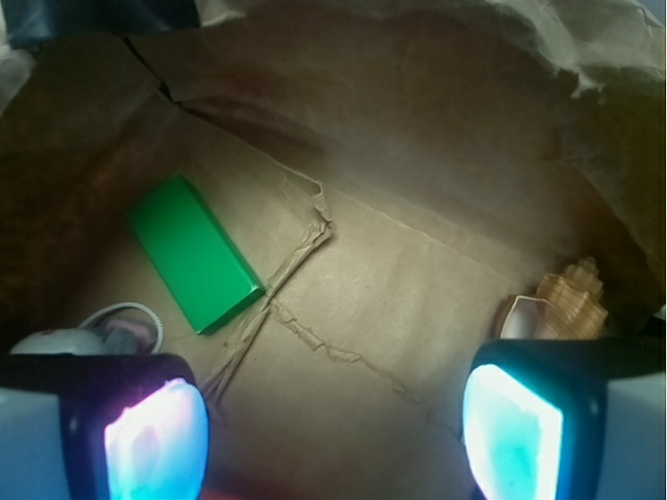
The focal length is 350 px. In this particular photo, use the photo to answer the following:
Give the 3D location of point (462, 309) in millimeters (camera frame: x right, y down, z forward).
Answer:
(62, 23, 144)

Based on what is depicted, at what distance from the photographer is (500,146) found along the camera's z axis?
123 mm

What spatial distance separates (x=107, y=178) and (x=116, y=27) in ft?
0.348

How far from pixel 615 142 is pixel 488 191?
5.5 centimetres

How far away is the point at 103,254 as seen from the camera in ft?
0.488

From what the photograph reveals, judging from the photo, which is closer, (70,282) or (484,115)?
(484,115)

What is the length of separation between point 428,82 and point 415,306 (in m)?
0.086

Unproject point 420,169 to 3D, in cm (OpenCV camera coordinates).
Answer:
(4.4, -3.7, 14.7)

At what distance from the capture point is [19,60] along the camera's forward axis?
0.182 ft

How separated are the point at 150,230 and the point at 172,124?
0.180 feet

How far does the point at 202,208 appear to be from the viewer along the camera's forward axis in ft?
0.464

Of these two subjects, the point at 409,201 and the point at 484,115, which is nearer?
the point at 484,115

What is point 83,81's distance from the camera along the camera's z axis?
0.371 ft

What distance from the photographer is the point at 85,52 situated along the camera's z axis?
0.347ft

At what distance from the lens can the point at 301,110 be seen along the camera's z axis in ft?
0.488

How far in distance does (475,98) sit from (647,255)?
0.076 m

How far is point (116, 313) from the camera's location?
5.68 inches

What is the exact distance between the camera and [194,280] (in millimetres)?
134

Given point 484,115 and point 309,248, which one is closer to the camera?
point 484,115

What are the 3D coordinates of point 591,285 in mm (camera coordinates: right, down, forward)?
(102, 11, 121)

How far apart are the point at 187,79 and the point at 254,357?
0.118m
